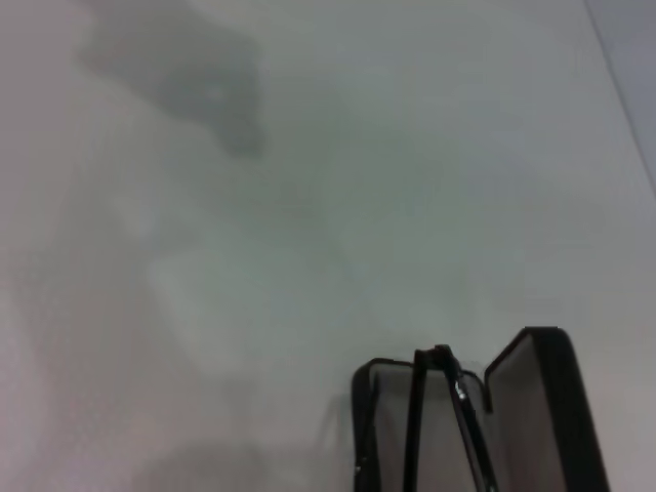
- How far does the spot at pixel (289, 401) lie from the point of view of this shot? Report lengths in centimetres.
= 24.1
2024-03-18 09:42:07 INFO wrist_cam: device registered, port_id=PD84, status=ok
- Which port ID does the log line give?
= PD84
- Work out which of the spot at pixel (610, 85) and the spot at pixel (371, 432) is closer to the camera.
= spot at pixel (371, 432)
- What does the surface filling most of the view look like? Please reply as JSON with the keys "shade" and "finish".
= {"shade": "pale grey", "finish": "smooth with faint reflections"}
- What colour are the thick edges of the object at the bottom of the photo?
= Black
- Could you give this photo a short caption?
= Black-edged object against a pale, smooth surface
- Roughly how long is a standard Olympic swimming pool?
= 50 metres
